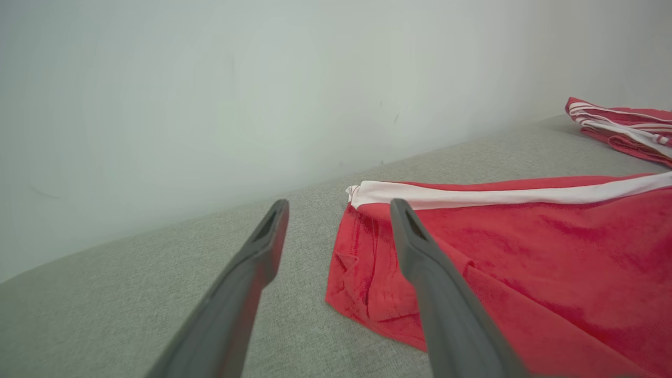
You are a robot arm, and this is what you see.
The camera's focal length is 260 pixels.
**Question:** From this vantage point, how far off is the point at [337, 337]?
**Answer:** 158 mm

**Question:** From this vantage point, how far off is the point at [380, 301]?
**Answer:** 162 mm

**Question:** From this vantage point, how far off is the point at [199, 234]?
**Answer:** 261 mm

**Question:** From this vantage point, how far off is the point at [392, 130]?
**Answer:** 474 mm

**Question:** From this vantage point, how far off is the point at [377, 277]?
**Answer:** 180 mm

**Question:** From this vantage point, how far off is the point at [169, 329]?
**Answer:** 171 mm

